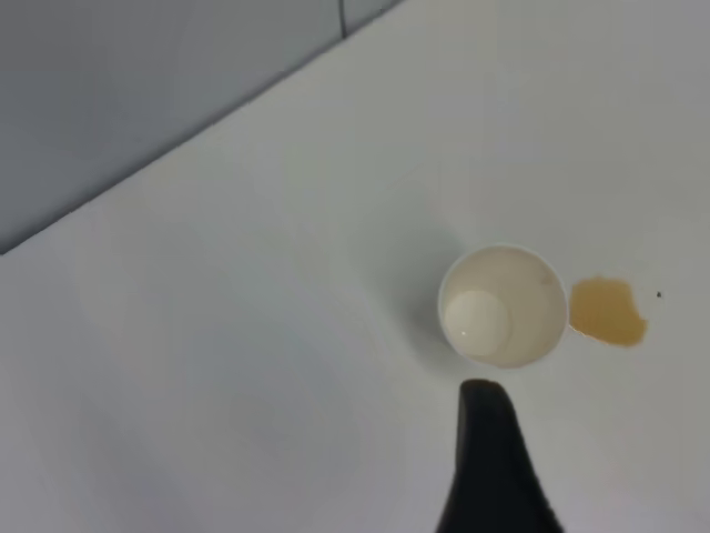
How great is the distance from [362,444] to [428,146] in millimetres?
268

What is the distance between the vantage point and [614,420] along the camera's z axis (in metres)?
0.57

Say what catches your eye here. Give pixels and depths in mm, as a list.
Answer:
- cup [503, 307]: 587 mm

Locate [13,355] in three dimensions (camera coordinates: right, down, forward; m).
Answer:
(-0.296, 0.069, 0.584)

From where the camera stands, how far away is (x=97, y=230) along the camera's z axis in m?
0.60

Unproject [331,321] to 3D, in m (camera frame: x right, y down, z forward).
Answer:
(-0.027, 0.041, 0.587)

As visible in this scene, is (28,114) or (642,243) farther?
(642,243)

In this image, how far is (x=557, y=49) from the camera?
0.62 m

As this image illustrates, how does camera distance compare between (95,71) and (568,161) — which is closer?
(95,71)

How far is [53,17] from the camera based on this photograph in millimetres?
426

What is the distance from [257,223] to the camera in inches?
23.61

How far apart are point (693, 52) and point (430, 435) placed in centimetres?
41.9

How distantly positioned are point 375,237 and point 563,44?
24.7 centimetres

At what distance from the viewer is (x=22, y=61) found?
0.44 metres

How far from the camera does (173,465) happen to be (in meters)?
0.57

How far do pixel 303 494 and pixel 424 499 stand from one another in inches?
3.94

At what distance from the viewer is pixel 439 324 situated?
0.54 metres

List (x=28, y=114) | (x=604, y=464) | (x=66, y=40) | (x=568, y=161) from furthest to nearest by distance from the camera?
(x=568, y=161) → (x=604, y=464) → (x=28, y=114) → (x=66, y=40)
